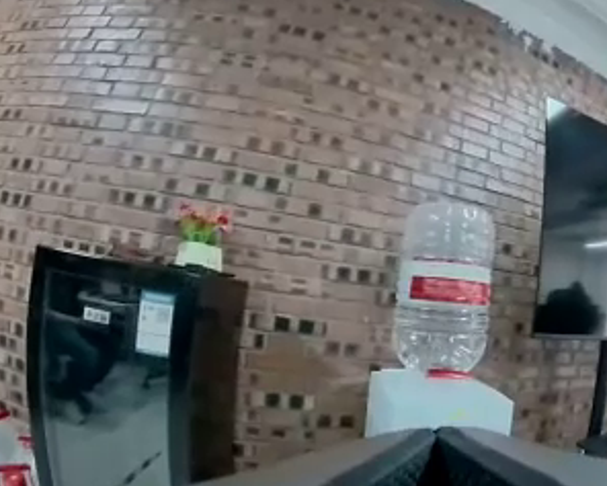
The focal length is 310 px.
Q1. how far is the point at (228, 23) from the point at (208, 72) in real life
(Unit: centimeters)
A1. 23.9 centimeters.

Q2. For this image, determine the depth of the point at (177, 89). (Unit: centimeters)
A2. 113.6 centimeters.

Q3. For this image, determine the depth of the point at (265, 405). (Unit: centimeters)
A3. 98.6 centimeters.

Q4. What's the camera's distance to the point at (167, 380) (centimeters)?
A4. 58.6 centimeters.

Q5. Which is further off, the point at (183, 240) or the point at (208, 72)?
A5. The point at (208, 72).

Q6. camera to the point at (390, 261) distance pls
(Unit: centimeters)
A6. 102.8 centimeters.

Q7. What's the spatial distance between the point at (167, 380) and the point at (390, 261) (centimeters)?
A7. 73.3 centimeters.

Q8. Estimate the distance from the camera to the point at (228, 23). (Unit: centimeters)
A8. 117.2 centimeters.

